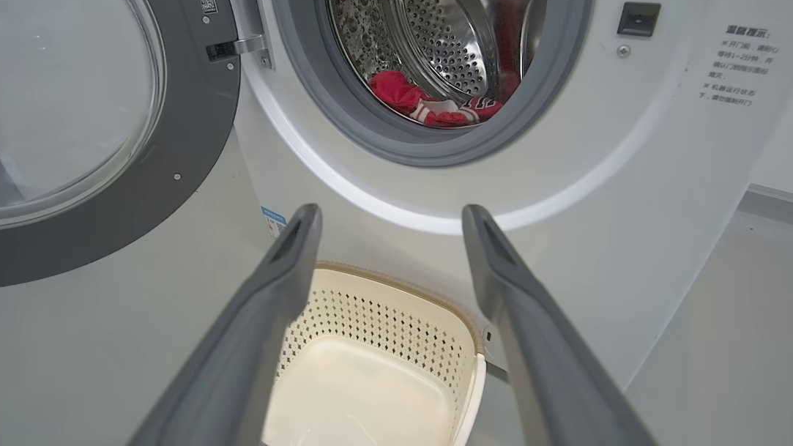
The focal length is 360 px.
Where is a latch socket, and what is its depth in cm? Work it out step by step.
Position in the image: (638, 17)
Edge pixels: (621, 17), (656, 20)
Span in pixels = √((656 - 621)² + (20 - 17)²) = 35 px
Real span ≈ 2.0 cm
Depth = focal length · real span / span in pixels = 360 · 2.0 / 35 = 20.6 cm
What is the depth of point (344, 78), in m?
0.44
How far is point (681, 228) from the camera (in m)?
0.25
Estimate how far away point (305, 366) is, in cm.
48.7
